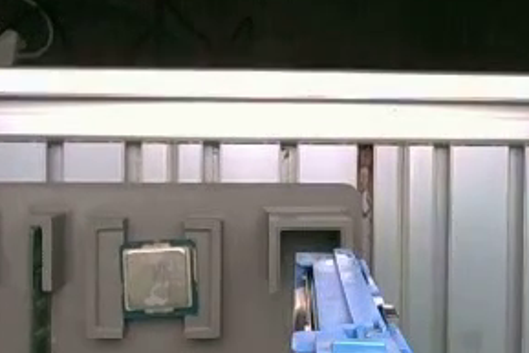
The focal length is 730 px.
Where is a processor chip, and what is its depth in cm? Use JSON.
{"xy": [158, 269], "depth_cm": 34.9}
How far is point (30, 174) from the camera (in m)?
0.364
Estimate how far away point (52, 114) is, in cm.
36.7
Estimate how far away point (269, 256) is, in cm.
34.1
